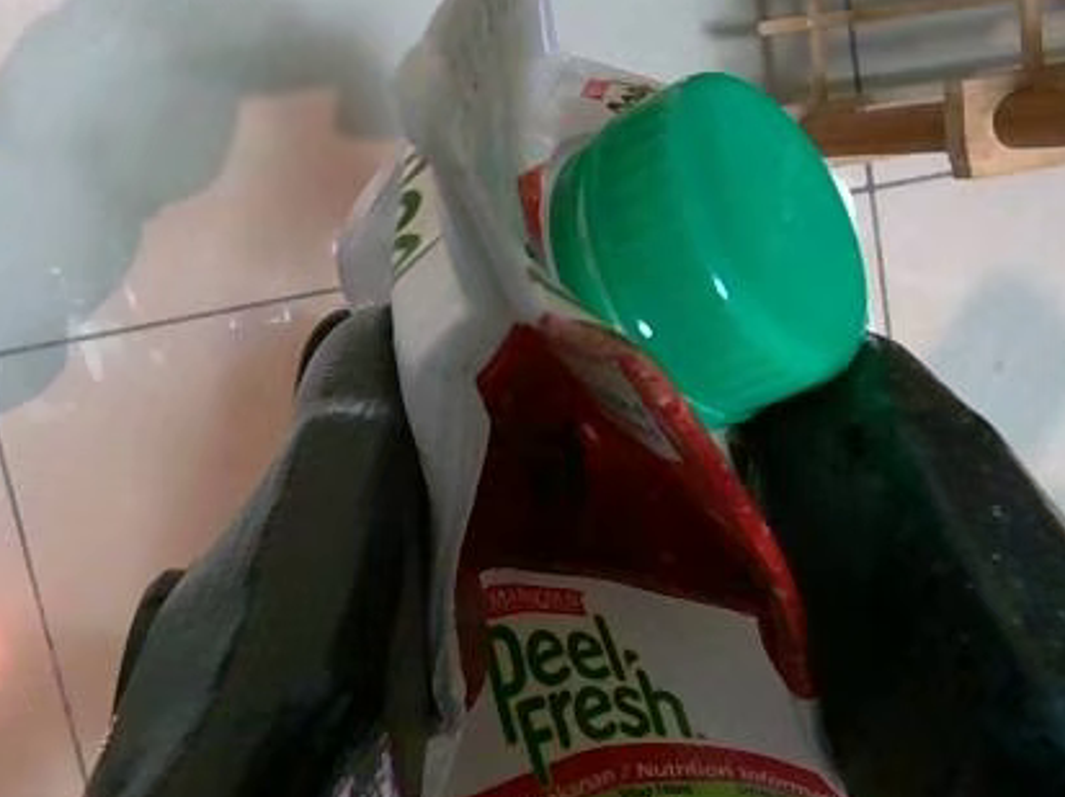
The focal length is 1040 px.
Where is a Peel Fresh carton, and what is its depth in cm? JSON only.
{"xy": [602, 671], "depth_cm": 9.2}
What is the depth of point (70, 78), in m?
0.607
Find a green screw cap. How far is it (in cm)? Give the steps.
Position in the image: (705, 246)
Edges: (621, 114), (806, 391)
Span in pixels = sqrt((806 - 621)^2 + (391 - 114)^2) = 333 px
Actual span ≈ 2.5 cm
Distance = focal length * actual span / span in pixels = 1040 * 2.5 / 333 = 7.8 cm
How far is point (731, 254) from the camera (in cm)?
7.2
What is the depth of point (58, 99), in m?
0.607
